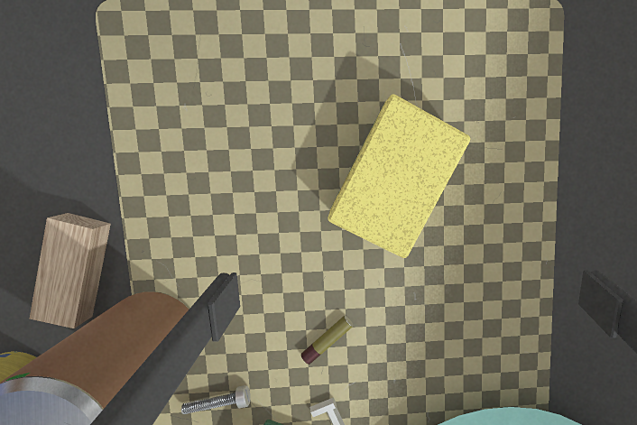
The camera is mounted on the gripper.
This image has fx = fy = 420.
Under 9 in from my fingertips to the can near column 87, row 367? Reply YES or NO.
YES
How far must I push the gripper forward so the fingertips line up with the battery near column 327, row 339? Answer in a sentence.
Along where the gripper points, the separation between its tips and the battery near column 327, row 339 is 6.2 in.
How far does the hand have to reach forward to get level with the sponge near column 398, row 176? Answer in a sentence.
Along the tool axis, the sponge near column 398, row 176 sits beyond the tool tip by 5.7 in.
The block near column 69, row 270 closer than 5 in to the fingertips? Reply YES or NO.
NO
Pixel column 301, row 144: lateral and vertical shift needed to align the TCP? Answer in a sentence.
Relative to where the gripper currently aims, pixel column 301, row 144 lies 2.5 in left and 0.8 in up.
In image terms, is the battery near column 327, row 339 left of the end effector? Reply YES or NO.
YES
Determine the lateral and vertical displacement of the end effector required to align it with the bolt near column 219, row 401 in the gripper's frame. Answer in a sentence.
The lateral and vertical move bringing the gripper in line with the bolt near column 219, row 401 is 5.0 in left and 6.4 in down.
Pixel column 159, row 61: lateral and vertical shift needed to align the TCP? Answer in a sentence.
The end effector points straight at pixel column 159, row 61 after shifting 6.1 in left and 3.0 in up.
